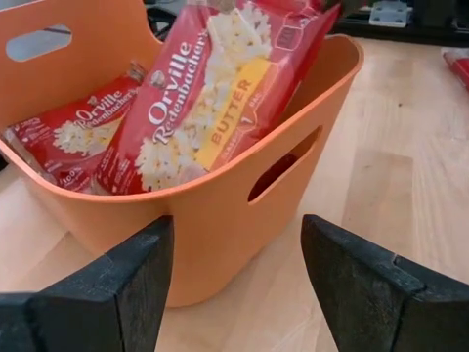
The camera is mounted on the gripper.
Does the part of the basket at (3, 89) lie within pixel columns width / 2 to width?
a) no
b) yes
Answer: a) no
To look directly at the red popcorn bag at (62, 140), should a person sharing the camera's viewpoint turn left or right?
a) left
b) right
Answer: a) left
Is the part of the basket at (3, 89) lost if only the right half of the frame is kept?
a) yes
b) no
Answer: a) yes
